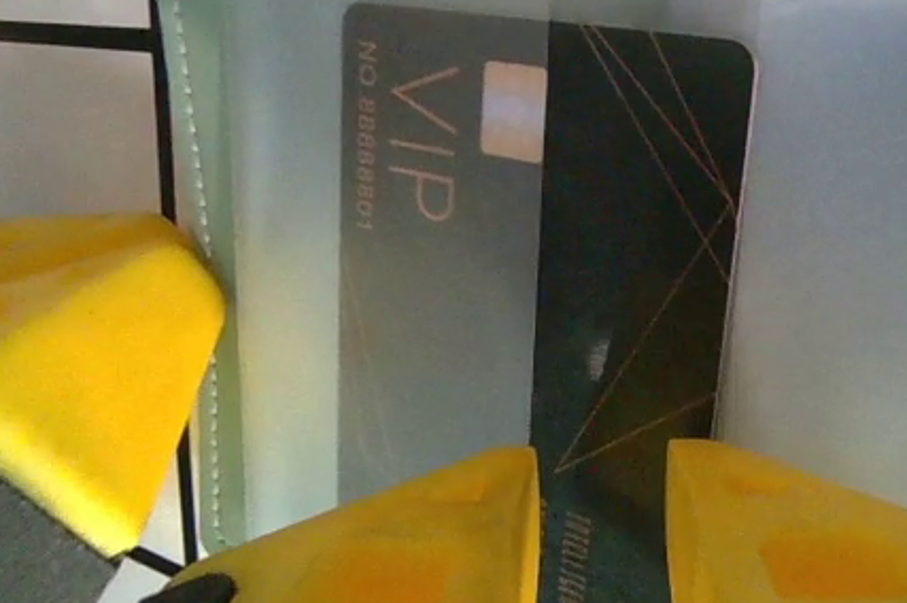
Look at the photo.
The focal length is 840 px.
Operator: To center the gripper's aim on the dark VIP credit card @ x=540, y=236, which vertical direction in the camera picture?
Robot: In the picture, up.
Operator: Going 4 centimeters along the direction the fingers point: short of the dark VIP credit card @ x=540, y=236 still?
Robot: Nope.
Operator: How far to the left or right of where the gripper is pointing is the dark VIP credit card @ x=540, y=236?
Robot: Something like 0.7 centimeters to the left.
